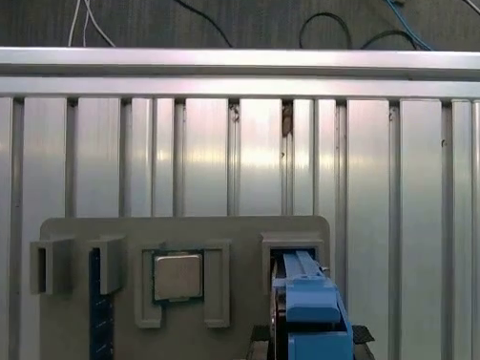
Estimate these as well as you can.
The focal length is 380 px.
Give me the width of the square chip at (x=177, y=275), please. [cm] 3 centimeters
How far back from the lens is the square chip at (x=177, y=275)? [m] 0.26 meters
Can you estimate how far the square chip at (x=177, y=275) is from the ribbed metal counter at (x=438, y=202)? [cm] 20 centimeters
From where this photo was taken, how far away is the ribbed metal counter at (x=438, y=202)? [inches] 11 inches
